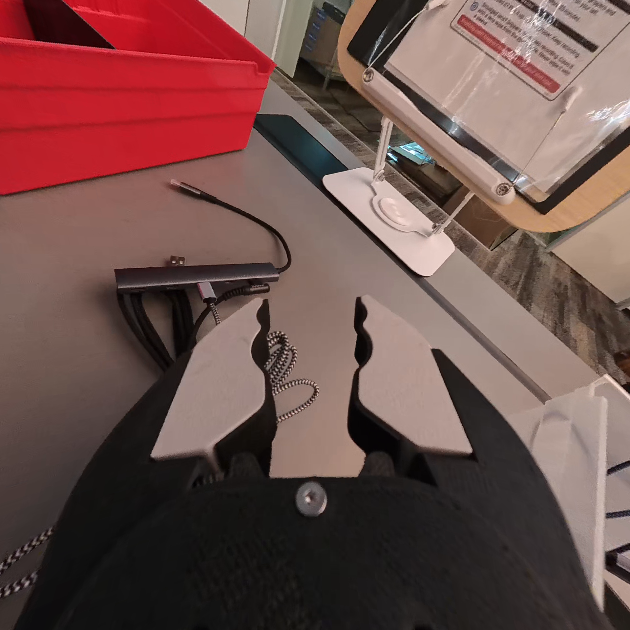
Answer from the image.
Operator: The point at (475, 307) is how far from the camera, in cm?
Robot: Close to 39.4 cm.
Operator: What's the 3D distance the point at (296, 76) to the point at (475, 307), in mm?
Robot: About 3748 mm, straight-line.
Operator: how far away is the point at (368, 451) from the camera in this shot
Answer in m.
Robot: The point at (368, 451) sits about 0.075 m away.
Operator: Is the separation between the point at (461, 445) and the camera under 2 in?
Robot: Nope.
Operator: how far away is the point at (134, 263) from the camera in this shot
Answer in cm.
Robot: Around 21.9 cm.
